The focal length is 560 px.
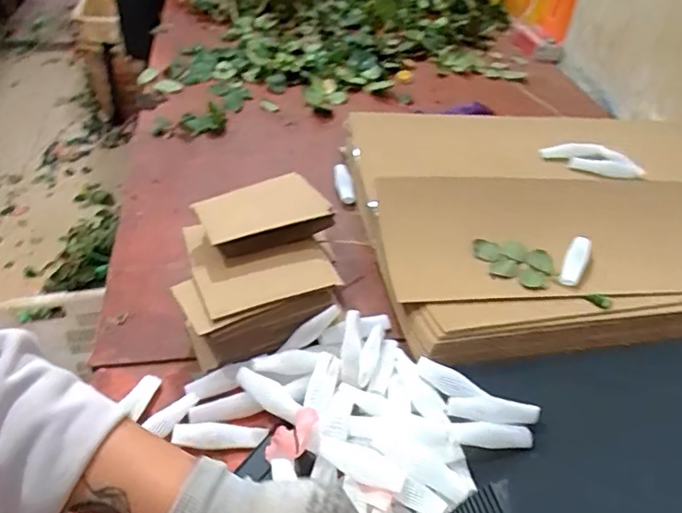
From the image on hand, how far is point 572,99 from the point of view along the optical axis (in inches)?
46.66

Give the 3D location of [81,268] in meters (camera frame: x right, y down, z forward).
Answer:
(-0.886, 0.039, 1.903)

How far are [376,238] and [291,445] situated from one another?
1.178ft

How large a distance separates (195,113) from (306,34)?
51.1cm

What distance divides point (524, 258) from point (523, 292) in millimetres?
58

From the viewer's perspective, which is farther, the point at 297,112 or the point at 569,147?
the point at 297,112

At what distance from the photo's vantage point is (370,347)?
0.619 m

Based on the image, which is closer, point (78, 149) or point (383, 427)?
point (383, 427)

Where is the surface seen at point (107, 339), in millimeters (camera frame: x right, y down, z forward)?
(-263, 93, 627)

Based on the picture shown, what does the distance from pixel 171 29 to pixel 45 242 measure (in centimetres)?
106.2

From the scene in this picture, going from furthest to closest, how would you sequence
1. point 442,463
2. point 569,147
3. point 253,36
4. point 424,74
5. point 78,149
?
point 78,149 → point 253,36 → point 424,74 → point 569,147 → point 442,463

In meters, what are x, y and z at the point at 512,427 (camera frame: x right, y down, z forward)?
(0.165, 0.164, 0.535)

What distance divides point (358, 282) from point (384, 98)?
22.12 inches

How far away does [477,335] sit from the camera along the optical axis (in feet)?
1.979

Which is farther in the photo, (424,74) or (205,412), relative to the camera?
(424,74)

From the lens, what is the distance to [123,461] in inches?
12.99

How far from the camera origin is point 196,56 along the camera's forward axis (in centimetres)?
124.8

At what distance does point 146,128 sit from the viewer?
1002 mm

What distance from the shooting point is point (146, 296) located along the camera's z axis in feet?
2.301

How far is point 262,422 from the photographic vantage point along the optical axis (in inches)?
21.58

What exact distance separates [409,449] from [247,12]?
1.284m

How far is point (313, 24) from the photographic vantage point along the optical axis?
4.788ft

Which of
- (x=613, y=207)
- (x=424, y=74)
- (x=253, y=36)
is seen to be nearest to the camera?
(x=613, y=207)
